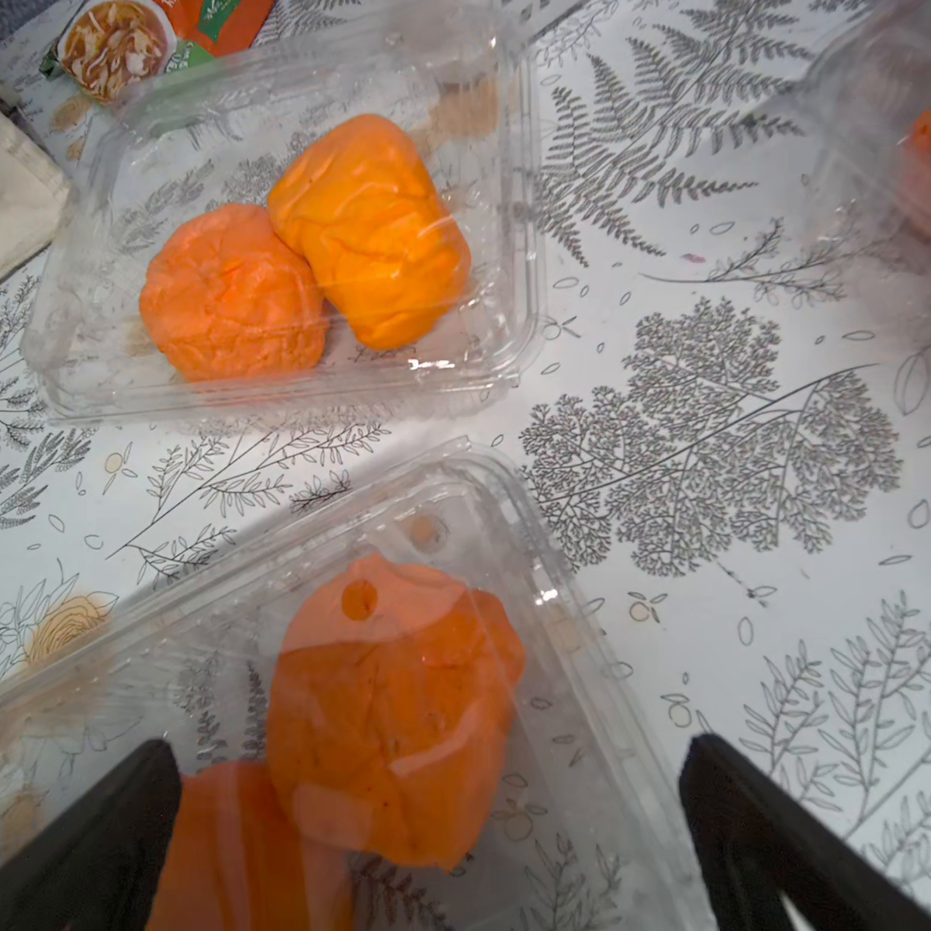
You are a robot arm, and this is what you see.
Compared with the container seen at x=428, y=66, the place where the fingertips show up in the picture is lower.
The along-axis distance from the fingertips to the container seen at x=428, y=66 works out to 26.0 centimetres.
